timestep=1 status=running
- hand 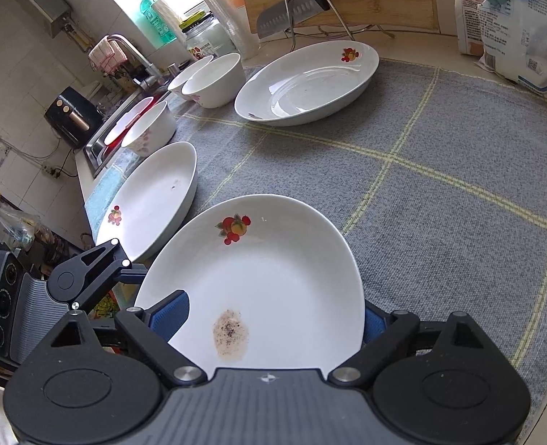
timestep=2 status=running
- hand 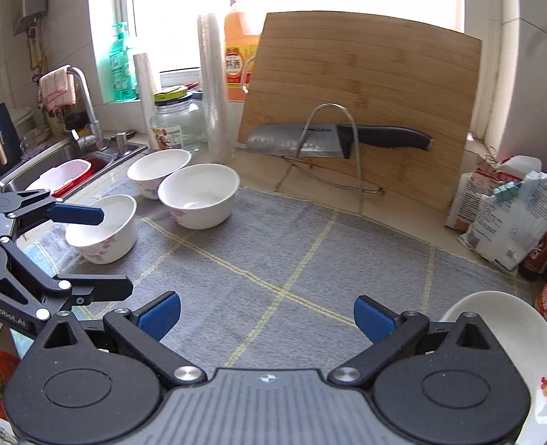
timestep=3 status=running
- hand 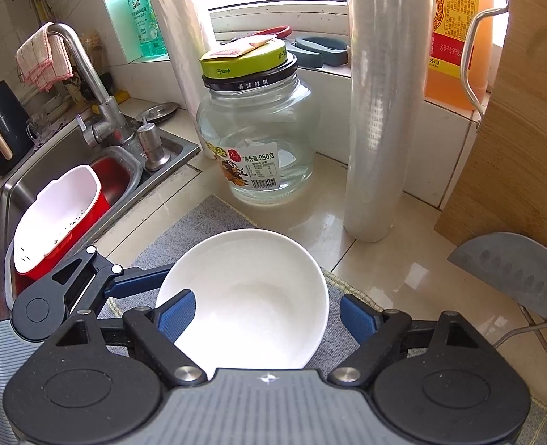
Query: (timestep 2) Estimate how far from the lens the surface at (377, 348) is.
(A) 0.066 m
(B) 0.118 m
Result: (A) 0.066 m
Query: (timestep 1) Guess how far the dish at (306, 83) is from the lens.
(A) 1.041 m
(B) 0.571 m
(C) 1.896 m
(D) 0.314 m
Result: (D) 0.314 m
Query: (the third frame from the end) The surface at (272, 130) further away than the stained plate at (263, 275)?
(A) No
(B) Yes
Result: (B) Yes
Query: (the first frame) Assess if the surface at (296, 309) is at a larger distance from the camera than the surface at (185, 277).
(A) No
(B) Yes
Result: (A) No
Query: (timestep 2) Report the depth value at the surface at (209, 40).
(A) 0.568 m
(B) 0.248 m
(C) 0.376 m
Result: (C) 0.376 m
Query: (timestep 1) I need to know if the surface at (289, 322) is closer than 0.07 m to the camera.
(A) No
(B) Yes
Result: (A) No
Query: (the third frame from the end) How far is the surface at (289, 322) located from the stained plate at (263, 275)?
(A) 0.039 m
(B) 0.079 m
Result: (A) 0.039 m
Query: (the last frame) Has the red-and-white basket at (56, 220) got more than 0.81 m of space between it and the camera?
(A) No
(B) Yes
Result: (A) No
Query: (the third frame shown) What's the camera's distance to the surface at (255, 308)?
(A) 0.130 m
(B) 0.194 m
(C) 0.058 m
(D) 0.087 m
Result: (B) 0.194 m
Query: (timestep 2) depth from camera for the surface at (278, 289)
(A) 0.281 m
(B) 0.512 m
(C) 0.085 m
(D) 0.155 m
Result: (A) 0.281 m
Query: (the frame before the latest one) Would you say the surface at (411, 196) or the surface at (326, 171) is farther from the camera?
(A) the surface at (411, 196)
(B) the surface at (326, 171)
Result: (B) the surface at (326, 171)
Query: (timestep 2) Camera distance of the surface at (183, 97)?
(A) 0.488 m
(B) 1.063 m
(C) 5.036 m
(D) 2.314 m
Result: (A) 0.488 m
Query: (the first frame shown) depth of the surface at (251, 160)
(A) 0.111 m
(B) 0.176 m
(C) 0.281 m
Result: (C) 0.281 m
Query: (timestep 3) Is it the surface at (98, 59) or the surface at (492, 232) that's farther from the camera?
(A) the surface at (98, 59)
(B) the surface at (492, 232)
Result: (A) the surface at (98, 59)
